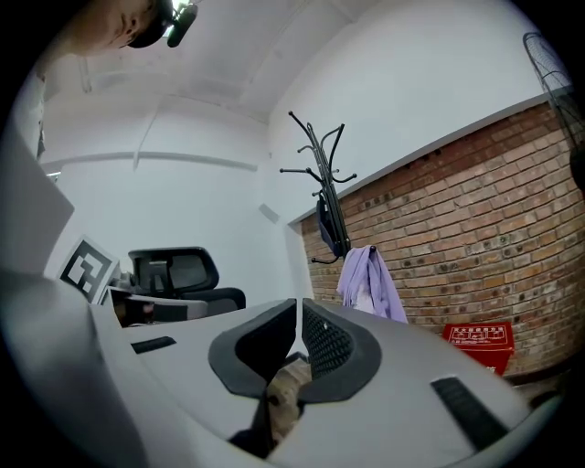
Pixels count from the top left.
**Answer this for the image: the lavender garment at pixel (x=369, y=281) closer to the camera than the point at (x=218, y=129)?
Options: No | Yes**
Yes

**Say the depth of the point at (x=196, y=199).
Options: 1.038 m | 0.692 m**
1.038 m

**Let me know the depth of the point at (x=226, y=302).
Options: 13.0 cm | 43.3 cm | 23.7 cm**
43.3 cm

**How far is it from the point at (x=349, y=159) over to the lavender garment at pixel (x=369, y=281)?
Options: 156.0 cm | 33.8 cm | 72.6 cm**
72.6 cm

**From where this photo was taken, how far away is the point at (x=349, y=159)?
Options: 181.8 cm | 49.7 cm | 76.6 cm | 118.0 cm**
76.6 cm

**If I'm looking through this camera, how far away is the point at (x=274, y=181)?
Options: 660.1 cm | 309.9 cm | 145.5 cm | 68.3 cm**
145.5 cm

